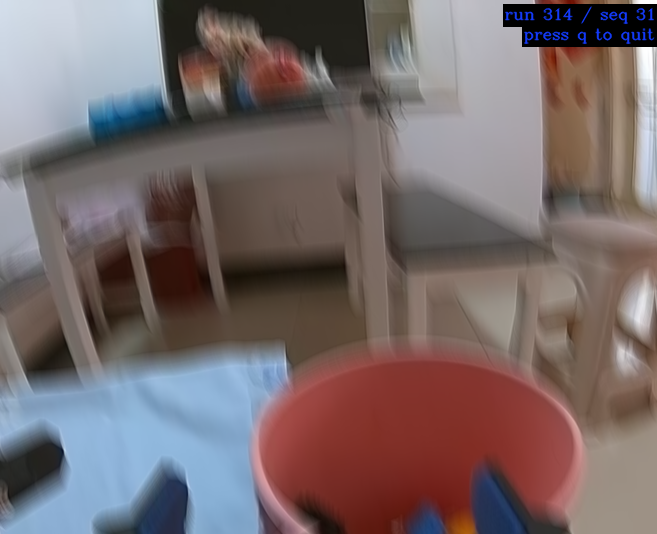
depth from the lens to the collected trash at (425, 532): Around 0.357 metres.
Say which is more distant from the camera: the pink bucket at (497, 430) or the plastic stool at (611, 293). The plastic stool is the farther one.
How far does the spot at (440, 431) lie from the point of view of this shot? Its depth is about 0.381 metres.
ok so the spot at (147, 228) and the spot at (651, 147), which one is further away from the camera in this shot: The spot at (651, 147), I'd say.
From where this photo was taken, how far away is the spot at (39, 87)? That's 1.494 metres.
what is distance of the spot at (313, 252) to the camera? 2.030 metres from the camera.
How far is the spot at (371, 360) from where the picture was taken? It's roughly 0.384 metres from the lens.
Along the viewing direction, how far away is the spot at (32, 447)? Looks like 0.126 metres.
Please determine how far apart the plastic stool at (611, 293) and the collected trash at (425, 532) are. roughly 0.738 metres
